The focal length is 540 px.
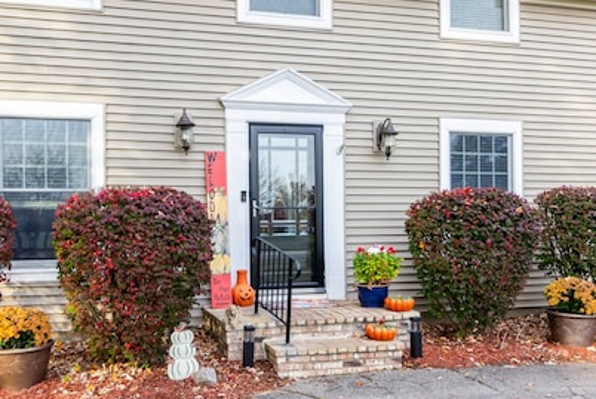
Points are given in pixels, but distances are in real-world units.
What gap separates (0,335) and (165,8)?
3816 millimetres

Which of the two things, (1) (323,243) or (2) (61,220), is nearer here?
(2) (61,220)

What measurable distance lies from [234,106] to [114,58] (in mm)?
1392

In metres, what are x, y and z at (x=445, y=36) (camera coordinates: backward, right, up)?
(-7.10, 1.81, 2.03)

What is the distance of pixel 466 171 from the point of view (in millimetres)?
7201

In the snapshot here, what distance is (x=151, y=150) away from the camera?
5.77 meters

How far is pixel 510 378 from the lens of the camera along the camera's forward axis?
4818mm

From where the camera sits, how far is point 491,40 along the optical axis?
7.31 m

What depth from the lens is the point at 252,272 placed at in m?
6.07

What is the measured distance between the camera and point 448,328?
21.0ft

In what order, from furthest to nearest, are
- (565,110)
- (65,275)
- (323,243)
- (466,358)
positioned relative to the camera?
(565,110) → (323,243) → (466,358) → (65,275)

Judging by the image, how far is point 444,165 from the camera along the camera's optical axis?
699 cm

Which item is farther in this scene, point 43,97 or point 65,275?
point 43,97

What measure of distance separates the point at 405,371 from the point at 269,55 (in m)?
3.72

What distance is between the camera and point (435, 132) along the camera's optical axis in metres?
6.99

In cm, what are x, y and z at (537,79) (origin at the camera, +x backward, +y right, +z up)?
(-756, 310, 156)

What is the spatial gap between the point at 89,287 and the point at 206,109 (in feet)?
8.43

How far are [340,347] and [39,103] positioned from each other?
12.7ft

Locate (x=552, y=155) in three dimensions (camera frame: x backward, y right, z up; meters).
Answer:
(-7.57, 3.32, 0.57)

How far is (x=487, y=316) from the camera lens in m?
5.93

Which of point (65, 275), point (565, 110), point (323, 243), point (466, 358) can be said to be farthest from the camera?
point (565, 110)

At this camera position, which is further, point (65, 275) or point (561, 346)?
point (561, 346)

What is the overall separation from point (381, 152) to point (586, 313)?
9.02 feet
